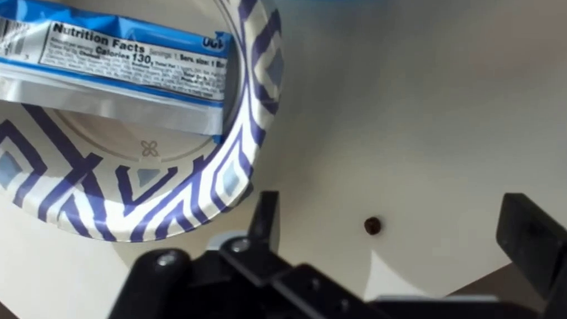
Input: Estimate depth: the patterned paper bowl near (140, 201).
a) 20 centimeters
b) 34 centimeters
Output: a) 20 centimeters
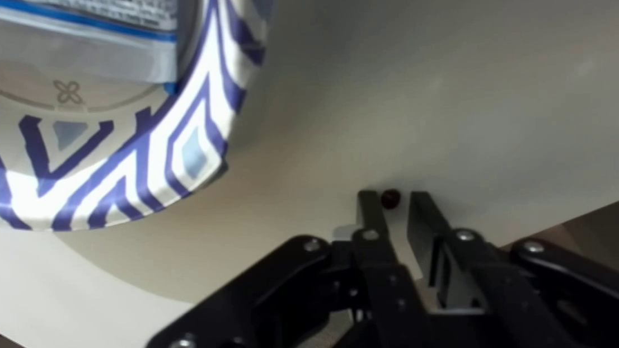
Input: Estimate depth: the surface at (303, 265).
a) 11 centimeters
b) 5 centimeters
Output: a) 11 centimeters
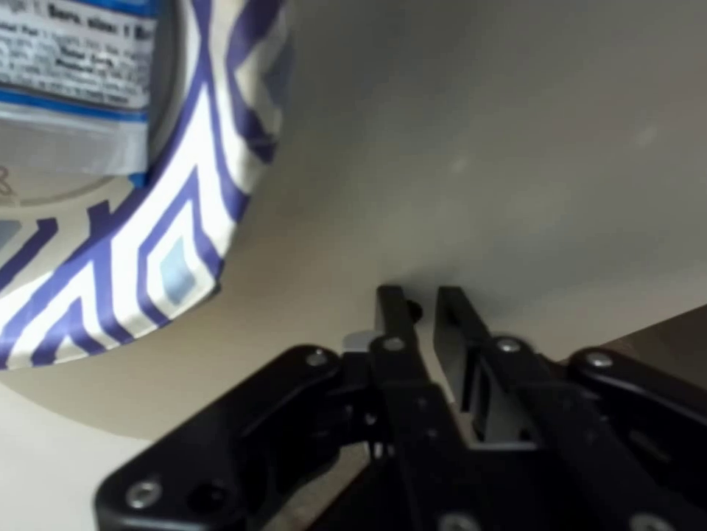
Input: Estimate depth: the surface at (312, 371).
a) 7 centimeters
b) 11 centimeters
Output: b) 11 centimeters
